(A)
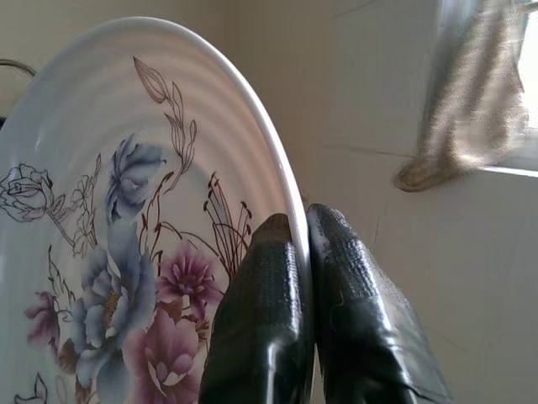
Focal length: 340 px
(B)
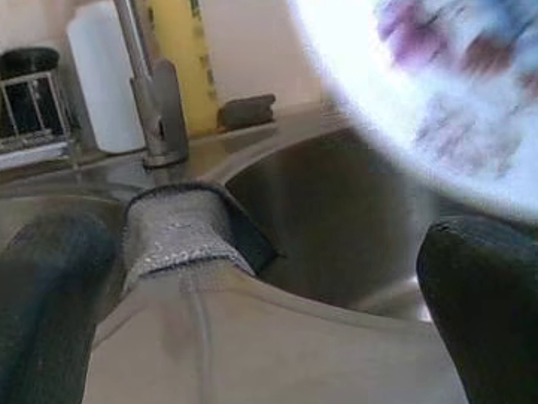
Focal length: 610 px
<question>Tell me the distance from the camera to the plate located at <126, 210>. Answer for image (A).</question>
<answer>approx. 14.9 centimeters</answer>
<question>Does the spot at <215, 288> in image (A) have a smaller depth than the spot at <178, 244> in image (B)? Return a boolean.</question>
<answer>true</answer>
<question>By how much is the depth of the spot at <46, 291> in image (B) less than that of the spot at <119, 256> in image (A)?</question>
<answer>7.2 centimeters</answer>
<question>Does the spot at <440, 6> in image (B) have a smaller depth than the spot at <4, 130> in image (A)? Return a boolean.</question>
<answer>false</answer>
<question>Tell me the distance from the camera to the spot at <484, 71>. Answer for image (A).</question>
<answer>approx. 42.0 centimeters</answer>
